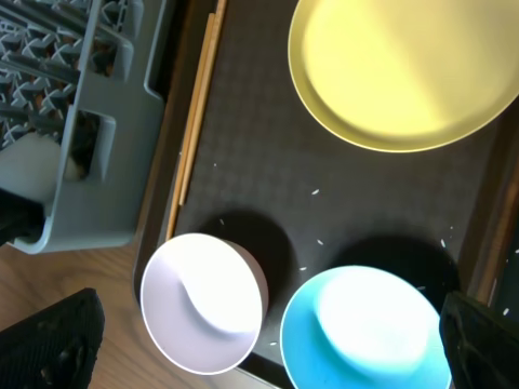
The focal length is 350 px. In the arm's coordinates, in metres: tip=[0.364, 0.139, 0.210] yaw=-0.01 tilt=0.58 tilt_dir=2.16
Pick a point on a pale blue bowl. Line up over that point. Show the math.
Pale blue bowl: pixel (319, 369)
Spot straight below the gripper: (358, 245)
Gap right in the picture ≈ -0.029 m
Gap up in the picture ≈ -0.099 m
Picture right, in the arm's axes = (cos(yaw), sin(yaw)) = (cos(-0.01), sin(-0.01)) = (1.000, -0.010)
Picture up, in the arm's axes = (-sin(yaw), cos(yaw)) = (0.010, 1.000)
Move = gap right × picture right + gap up × picture up = -0.029 × (1.000, -0.010) + (-0.099) × (0.010, 1.000) = (-0.030, -0.099) m
Goal = tip + move = (0.364, 0.139) + (-0.030, -0.099) = (0.334, 0.040) m
Length of the move = √((-0.030)² + (-0.099)²) = 0.103 m
Lined up before the move (within 0.02 m)? 0.103 ≥ 0.02, so no
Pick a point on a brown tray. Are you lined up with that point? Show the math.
Brown tray: pixel (271, 158)
Spot straight below the gripper: (358, 245)
Gap right in the picture ≈ -0.078 m
Gap up in the picture ≈ 0.078 m
Picture right, in the arm's axes = (cos(yaw), sin(yaw)) = (cos(-0.01), sin(-0.01)) = (1.000, -0.010)
Picture up, in the arm's axes = (-sin(yaw), cos(yaw)) = (0.010, 1.000)
Move = gap right × picture right + gap up × picture up = -0.078 × (1.000, -0.010) + 0.078 × (0.010, 1.000) = (-0.077, 0.079) m
Goal = tip + move = (0.364, 0.139) + (-0.077, 0.079) = (0.287, 0.218) m
Length of the move = √((-0.077)² + 0.079²) = 0.110 m
Lined up (within 0.02 m)? 0.110 ≥ 0.02, so no
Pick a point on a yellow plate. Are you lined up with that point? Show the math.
Yellow plate: pixel (411, 68)
Spot straight below the gripper: (358, 245)
Gap right in the picture ≈ 0.045 m
Gap up in the picture ≈ 0.144 m
Picture right, in the arm's axes = (cos(yaw), sin(yaw)) = (cos(-0.01), sin(-0.01)) = (1.000, -0.010)
Picture up, in the arm's axes = (-sin(yaw), cos(yaw)) = (0.010, 1.000)
Move = gap right × picture right + gap up × picture up = 0.045 × (1.000, -0.010) + 0.144 × (0.010, 1.000) = (0.046, 0.144) m
Goal = tip + move = (0.364, 0.139) + (0.046, 0.144) = (0.410, 0.283) m
Length of the move = √(0.046² + 0.144²) = 0.151 m
Lined up (within 0.02 m)? 0.151 ≥ 0.02, so no
